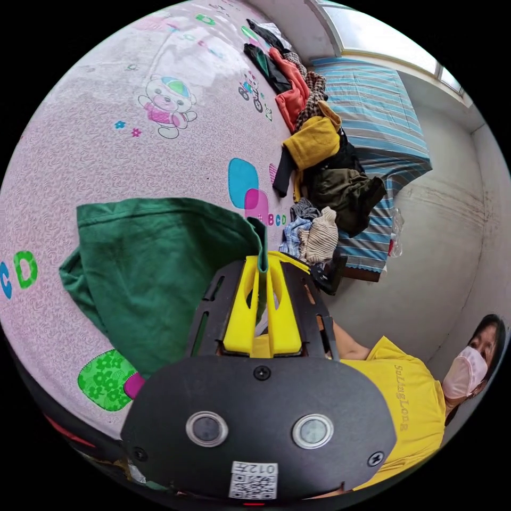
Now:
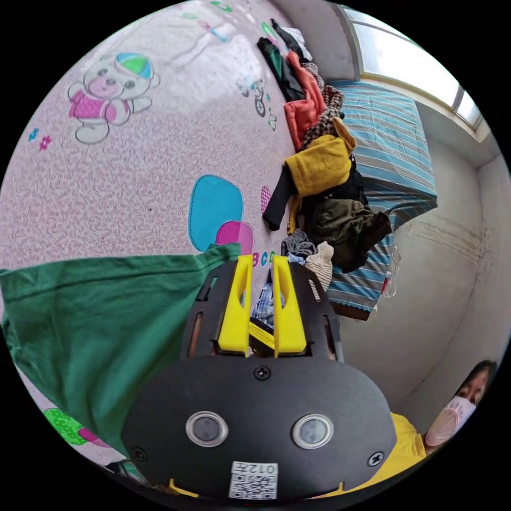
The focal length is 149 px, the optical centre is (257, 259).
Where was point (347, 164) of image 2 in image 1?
[335, 138]
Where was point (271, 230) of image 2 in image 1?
[280, 197]
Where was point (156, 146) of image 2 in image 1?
[205, 141]
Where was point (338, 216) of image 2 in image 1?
[336, 183]
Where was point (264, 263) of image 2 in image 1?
[279, 224]
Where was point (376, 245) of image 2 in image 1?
[376, 208]
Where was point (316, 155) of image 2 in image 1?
[308, 135]
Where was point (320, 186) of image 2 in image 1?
[315, 158]
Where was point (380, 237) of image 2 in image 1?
[377, 200]
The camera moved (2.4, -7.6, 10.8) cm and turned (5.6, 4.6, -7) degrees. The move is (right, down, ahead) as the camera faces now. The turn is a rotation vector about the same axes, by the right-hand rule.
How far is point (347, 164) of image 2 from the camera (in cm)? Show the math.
In image 1: (335, 138)
Lens distortion: too large to triangulate
Estimated depth: about 39.6 cm
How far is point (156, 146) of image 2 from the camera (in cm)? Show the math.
In image 1: (205, 141)
Lens distortion: too large to triangulate
Estimated depth: about 10.7 cm
